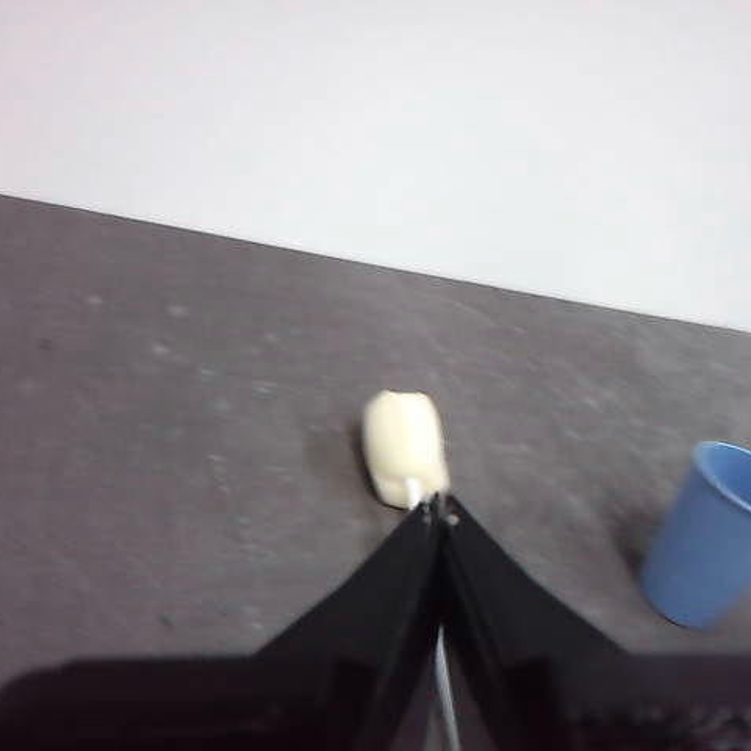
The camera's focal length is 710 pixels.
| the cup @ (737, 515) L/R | right |
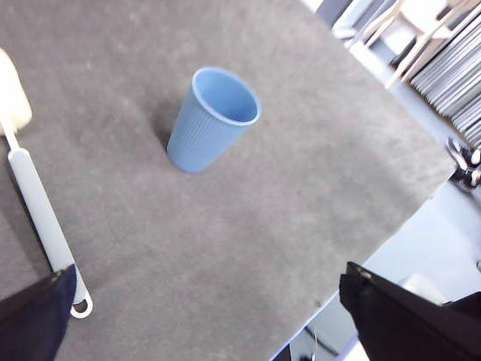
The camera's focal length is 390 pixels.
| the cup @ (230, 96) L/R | right |
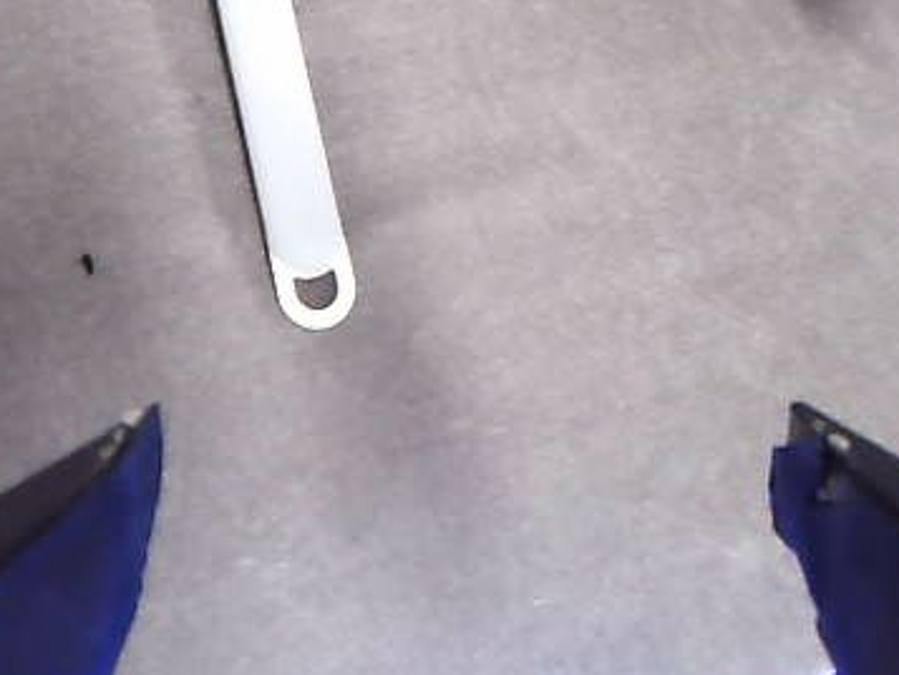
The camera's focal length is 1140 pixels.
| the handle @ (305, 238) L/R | left |
